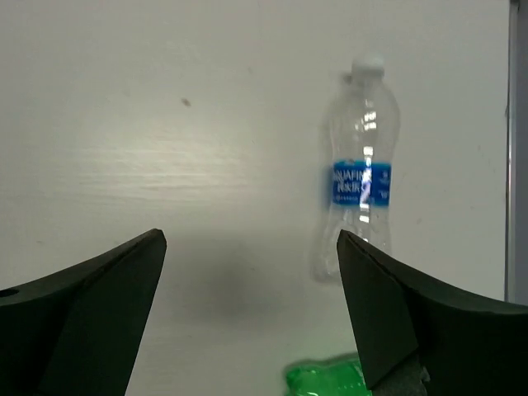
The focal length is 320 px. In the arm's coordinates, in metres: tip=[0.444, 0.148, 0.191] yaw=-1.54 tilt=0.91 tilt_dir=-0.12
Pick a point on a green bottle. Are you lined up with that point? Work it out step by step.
Green bottle: at (338, 377)
Where the gripper would land if lowered straight down: (223, 221)
Error right in the picture ≈ 0.110 m
Error up in the picture ≈ -0.148 m
Picture right, in the arm's axes = (cos(yaw), sin(yaw)) = (cos(-1.54), sin(-1.54)) = (0.031, -1.000)
Picture up, in the arm's axes = (-sin(yaw), cos(yaw)) = (1.000, 0.031)
Move = error right * picture right + error up * picture up = 0.110 * (0.031, -1.000) + (-0.148) * (1.000, 0.031) = (-0.145, -0.115) m
Target = tip + move = (0.444, 0.148) + (-0.145, -0.115) = (0.299, 0.033) m
Length of the move = sqrt((-0.145)^2 + (-0.115)^2) = 0.185 m
Lined up (within 0.02 m)? 0.185 >= 0.02, so no
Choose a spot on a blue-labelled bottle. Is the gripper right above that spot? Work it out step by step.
Blue-labelled bottle: at (361, 128)
Where the gripper would land if lowered straight down: (223, 221)
Error right in the picture ≈ 0.145 m
Error up in the picture ≈ 0.101 m
Picture right, in the arm's axes = (cos(yaw), sin(yaw)) = (cos(-1.54), sin(-1.54)) = (0.031, -1.000)
Picture up, in the arm's axes = (-sin(yaw), cos(yaw)) = (1.000, 0.031)
Move = error right * picture right + error up * picture up = 0.145 * (0.031, -1.000) + 0.101 * (1.000, 0.031) = (0.105, -0.142) m
Target = tip + move = (0.444, 0.148) + (0.105, -0.142) = (0.549, 0.006) m
Length of the move = sqrt(0.105^2 + (-0.142)^2) = 0.177 m
Lined up (within 0.02 m)? 0.177 >= 0.02, so no
